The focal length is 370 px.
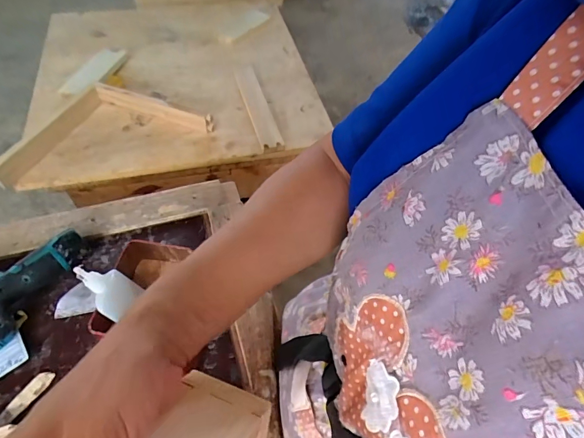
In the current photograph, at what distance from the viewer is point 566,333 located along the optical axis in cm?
13.8

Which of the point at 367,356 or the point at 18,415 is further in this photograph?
the point at 18,415

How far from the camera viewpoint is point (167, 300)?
218mm

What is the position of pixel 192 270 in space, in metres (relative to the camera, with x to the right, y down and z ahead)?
(-0.064, 0.033, 0.238)

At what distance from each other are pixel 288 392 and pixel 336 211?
0.19m

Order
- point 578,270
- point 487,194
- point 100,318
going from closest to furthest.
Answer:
point 578,270, point 487,194, point 100,318

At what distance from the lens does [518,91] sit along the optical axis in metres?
0.18

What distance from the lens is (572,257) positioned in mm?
145

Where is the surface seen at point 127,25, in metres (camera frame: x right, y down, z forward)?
(-0.421, -0.494, 0.955)

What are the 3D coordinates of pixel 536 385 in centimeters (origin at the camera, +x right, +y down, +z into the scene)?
(9.1, 6.2, 14.0)

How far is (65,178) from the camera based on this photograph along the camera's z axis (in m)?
0.70

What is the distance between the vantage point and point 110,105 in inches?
31.27

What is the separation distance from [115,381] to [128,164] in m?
0.63

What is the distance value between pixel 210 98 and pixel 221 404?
738 mm

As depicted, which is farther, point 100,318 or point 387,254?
point 100,318

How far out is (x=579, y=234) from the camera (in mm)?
145

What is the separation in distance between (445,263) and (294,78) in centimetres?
80.0

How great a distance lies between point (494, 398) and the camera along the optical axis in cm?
15.4

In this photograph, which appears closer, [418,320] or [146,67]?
[418,320]

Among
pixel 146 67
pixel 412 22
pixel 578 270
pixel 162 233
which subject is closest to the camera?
pixel 578 270

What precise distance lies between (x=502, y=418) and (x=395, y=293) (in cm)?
7.5

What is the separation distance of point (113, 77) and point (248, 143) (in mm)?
355

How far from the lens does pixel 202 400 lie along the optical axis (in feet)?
0.77
